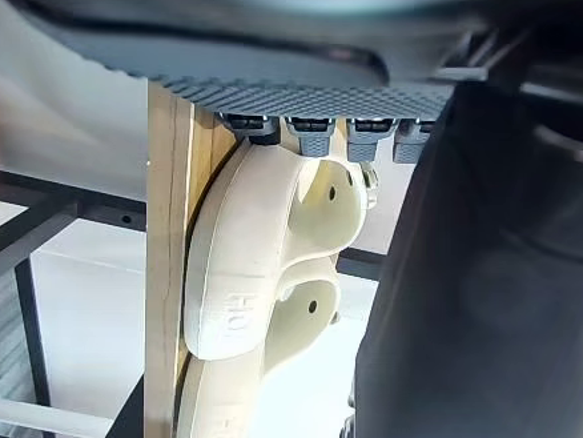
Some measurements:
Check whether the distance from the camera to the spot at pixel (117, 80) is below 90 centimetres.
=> yes
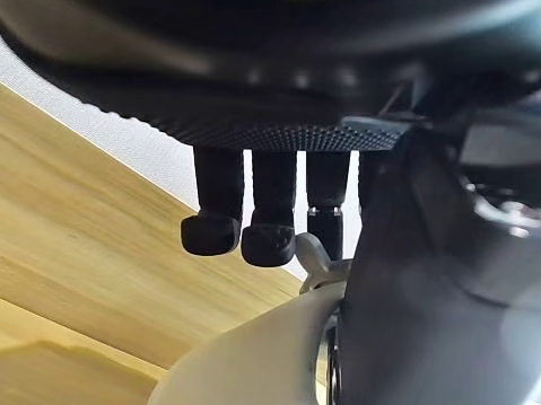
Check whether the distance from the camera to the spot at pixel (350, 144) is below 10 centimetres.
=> yes
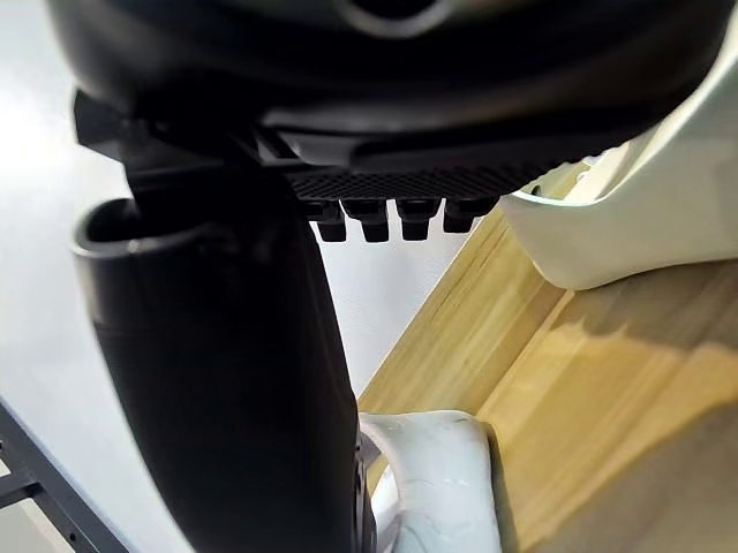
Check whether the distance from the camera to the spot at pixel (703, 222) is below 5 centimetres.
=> no
